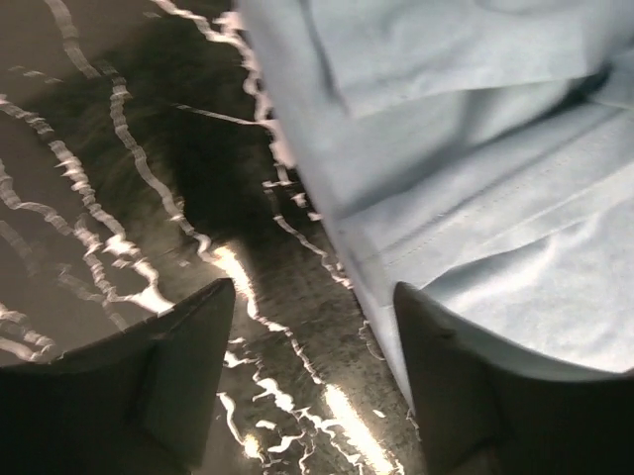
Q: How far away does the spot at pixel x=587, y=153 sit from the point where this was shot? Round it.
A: 15 cm.
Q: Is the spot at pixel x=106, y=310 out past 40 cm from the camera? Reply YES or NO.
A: NO
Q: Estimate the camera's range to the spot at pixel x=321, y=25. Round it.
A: 13 cm from the camera.
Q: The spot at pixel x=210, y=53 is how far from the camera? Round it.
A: Looks like 15 cm.
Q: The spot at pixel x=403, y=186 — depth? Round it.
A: Estimated at 16 cm.
